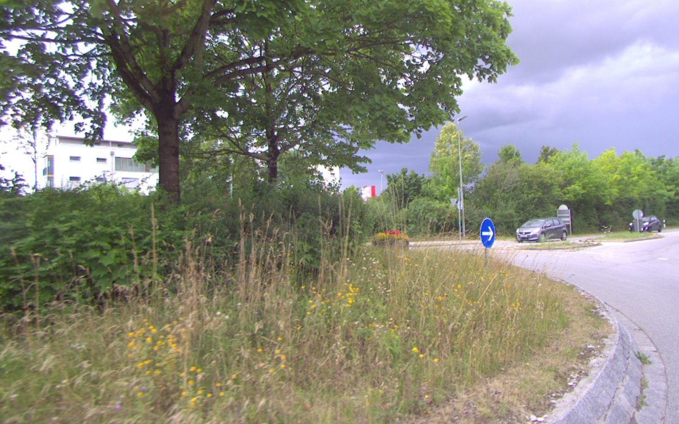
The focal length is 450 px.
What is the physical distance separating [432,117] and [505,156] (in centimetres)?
3361

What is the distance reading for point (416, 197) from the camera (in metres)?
31.5

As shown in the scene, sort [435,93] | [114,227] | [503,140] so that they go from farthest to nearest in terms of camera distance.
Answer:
[503,140] > [435,93] > [114,227]

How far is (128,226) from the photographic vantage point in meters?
4.82

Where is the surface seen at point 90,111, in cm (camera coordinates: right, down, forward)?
(-433, -168, 783)

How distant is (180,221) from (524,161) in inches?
1362

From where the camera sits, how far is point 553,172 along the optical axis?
35.2 m

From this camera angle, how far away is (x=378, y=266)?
7546 mm

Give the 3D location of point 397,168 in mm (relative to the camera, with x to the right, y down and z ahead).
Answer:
(4685, -3422, 35913)

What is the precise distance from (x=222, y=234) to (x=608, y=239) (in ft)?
72.2

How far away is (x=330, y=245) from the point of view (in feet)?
25.0

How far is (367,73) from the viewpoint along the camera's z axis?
506 centimetres

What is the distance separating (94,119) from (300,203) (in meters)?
3.87

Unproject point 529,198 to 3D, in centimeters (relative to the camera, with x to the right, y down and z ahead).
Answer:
(1441, -101, 3382)

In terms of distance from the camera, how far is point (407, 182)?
34.8 metres

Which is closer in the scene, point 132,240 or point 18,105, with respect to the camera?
point 132,240

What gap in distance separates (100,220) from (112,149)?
71.4 metres

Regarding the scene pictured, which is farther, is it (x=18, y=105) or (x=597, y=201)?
(x=597, y=201)

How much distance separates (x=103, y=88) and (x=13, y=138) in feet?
20.8

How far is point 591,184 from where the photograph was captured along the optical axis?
129ft

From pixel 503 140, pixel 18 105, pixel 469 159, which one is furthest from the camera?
pixel 503 140

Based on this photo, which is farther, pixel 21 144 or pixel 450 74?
pixel 21 144

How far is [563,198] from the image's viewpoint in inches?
1559
